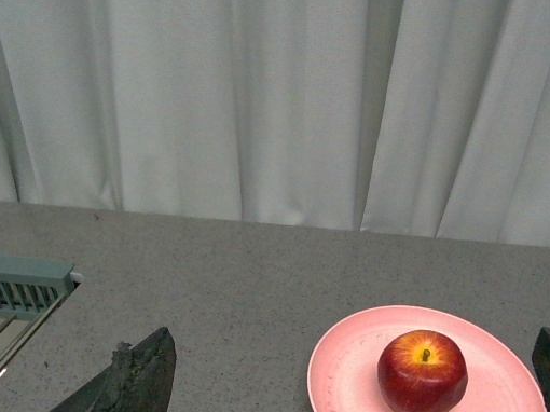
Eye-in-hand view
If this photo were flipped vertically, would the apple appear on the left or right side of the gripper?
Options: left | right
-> right
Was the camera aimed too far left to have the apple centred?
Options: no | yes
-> yes
